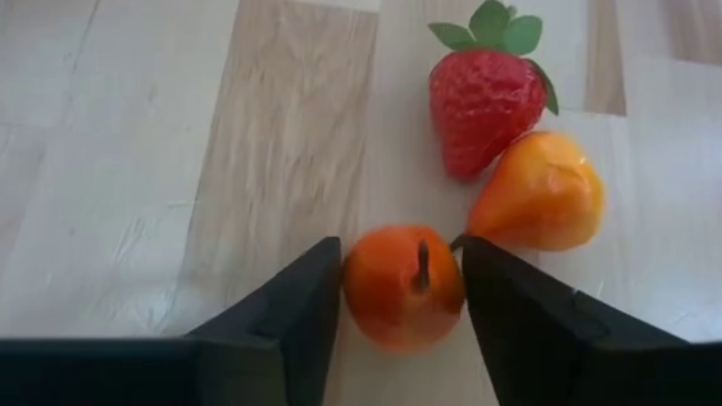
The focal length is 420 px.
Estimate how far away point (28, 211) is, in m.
0.110
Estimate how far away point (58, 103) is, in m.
0.119
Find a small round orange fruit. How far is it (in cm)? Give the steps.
Location: (402, 287)
Endpoints: (383, 227), (424, 349)
Apparent size = √((424 − 383)² + (349 − 227)²) = 129 px
Physical size ≈ 3.0 cm
Depth = focal length × physical size ÷ apparent size = 420 × 3.0 ÷ 129 = 9.8 cm
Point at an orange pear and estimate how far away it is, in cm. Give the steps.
Location: (537, 192)
Endpoints: (494, 171), (599, 228)
Apparent size = √((599 − 494)² + (228 − 171)²) = 119 px
Physical size ≈ 2.9 cm
Depth = focal length × physical size ÷ apparent size = 420 × 2.9 ÷ 119 = 10.2 cm
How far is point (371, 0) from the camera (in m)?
0.141
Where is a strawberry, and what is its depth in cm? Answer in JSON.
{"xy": [481, 100], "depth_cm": 10.6}
